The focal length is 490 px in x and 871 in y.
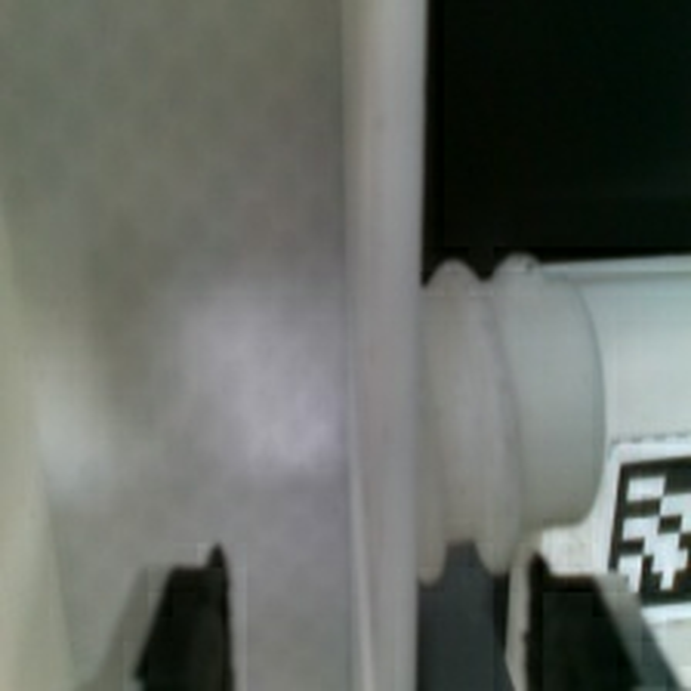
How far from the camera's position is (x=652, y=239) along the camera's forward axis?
0.325ft

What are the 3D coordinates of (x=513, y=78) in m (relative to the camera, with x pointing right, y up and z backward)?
(0.030, 0.027, -0.090)

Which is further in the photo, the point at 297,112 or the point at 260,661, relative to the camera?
the point at 260,661

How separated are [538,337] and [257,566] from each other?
6.5 cm

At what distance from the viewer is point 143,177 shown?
0.085 meters

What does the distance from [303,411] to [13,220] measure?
0.176 feet

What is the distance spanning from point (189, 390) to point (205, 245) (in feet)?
0.054

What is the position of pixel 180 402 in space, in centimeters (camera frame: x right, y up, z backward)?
(-3.2, -0.7, -9.3)

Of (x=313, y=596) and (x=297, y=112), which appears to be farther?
(x=313, y=596)

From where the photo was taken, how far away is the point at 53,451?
9.2 cm

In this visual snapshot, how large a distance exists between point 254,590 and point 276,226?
0.045m

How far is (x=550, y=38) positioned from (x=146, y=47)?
71mm

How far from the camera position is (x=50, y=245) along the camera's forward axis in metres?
0.085

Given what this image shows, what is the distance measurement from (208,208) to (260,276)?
0.45 inches

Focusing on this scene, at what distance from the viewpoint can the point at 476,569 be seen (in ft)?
0.361

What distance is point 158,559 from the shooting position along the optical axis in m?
0.099

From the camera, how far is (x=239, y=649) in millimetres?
106

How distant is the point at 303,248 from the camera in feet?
0.296

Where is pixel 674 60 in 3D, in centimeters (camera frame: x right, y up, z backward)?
(6.1, 3.0, -9.2)

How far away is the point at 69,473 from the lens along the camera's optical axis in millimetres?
94
